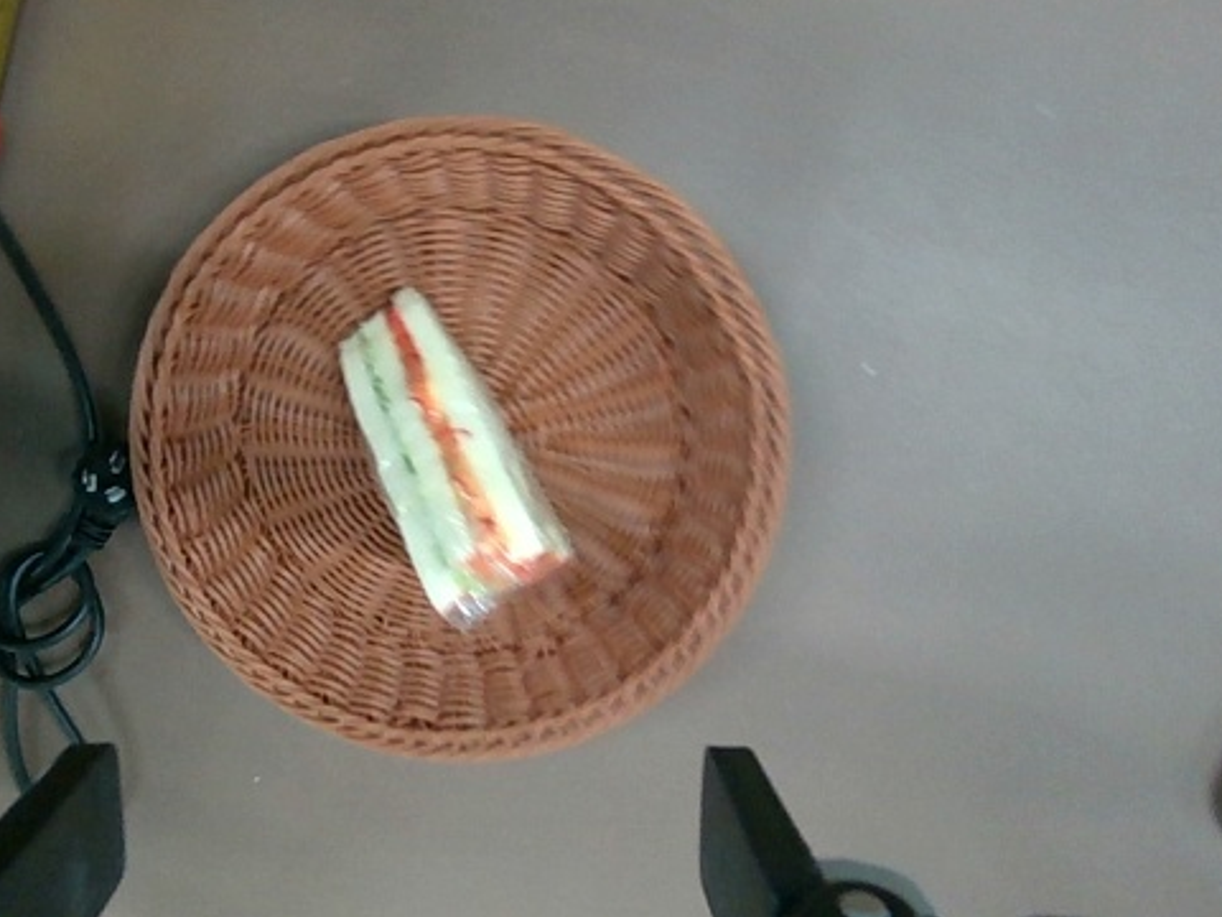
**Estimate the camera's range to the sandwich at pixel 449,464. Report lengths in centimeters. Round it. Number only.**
40

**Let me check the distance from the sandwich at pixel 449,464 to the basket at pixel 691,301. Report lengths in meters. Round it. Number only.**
0.13

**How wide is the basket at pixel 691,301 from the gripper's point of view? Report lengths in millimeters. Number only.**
293

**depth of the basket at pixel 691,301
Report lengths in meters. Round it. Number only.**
0.44

